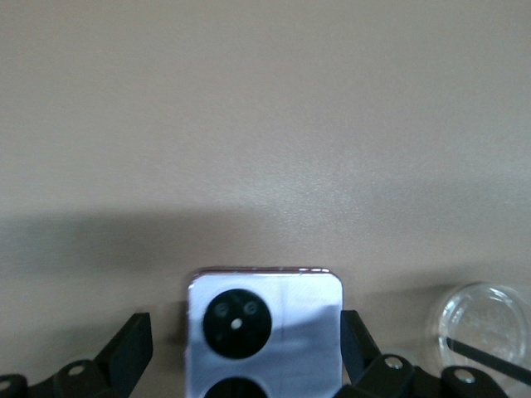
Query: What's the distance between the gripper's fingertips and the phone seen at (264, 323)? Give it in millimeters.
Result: About 10 millimeters
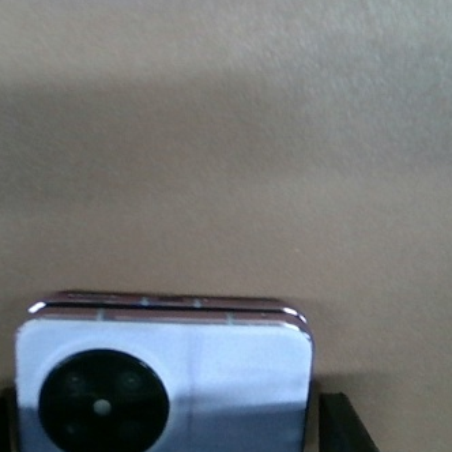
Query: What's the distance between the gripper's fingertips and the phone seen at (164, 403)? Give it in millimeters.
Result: About 37 millimeters
